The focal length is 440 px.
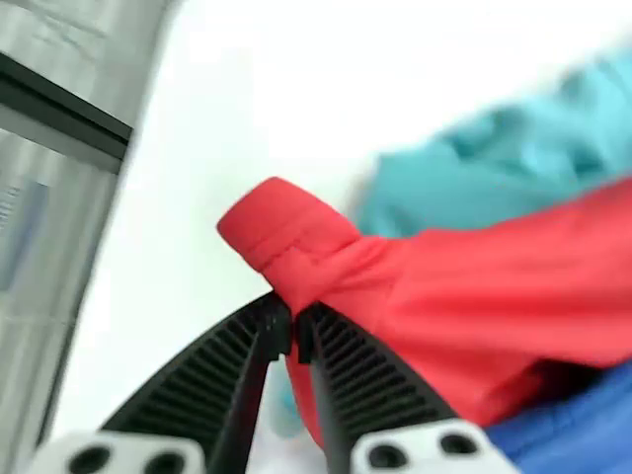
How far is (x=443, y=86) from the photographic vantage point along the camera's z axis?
32.1 centimetres

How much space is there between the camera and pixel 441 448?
0.07 meters

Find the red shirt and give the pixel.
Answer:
(395, 306)

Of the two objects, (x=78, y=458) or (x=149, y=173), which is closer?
(x=78, y=458)

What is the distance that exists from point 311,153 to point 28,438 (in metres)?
0.37

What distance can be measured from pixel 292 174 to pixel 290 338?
23.6 centimetres

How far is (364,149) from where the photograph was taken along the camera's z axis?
0.33 m

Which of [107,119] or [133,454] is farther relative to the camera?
[107,119]

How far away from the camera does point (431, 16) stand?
1.116ft

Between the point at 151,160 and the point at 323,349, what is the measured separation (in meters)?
0.35

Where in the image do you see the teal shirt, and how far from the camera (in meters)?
(513, 168), 0.250 meters

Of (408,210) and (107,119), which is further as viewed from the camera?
(107,119)

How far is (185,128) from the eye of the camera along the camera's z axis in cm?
40.5

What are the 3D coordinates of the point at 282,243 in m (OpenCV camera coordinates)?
(-0.010, 0.002, 0.136)

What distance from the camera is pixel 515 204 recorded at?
0.24 m

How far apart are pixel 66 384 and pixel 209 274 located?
17.0 cm

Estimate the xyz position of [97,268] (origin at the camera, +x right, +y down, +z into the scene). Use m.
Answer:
(-0.199, 0.028, 0.407)

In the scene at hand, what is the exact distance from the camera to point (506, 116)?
0.861 feet

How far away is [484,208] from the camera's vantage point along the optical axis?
9.94 inches
